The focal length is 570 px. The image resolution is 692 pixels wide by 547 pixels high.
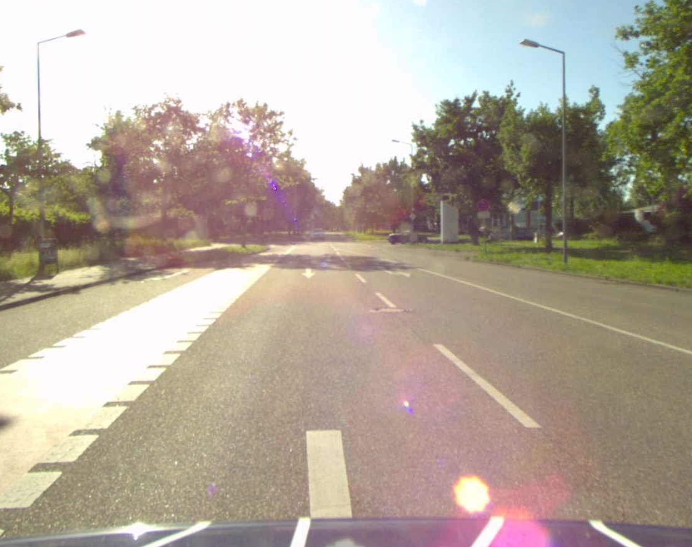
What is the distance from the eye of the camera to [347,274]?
65.2 feet

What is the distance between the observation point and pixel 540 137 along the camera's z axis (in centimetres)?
2937

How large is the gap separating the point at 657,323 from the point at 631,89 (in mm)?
11832

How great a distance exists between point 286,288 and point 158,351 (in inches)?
318

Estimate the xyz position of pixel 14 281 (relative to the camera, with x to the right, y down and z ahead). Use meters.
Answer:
(-10.62, 0.26, 17.43)

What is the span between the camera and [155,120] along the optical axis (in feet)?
138

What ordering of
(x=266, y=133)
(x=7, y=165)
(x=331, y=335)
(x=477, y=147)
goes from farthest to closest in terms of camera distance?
(x=266, y=133)
(x=477, y=147)
(x=7, y=165)
(x=331, y=335)

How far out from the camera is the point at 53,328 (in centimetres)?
1000

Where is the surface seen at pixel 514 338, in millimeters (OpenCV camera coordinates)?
(2474, 944, 8821)

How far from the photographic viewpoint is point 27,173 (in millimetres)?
20554

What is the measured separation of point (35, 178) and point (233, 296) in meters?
11.9

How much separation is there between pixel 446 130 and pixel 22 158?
24.4m

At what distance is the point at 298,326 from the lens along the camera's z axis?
967 cm

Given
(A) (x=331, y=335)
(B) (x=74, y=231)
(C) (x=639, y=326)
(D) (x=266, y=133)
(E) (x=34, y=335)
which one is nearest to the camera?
(A) (x=331, y=335)

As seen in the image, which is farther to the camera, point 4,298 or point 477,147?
point 477,147

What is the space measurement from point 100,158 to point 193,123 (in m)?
7.23

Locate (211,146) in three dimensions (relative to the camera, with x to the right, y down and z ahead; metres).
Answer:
(-10.95, -10.20, 44.27)

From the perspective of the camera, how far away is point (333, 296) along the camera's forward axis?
1383 centimetres

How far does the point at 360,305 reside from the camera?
12338 mm

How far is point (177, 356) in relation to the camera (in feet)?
24.9

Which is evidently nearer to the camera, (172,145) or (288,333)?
(288,333)

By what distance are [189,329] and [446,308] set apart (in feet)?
17.3
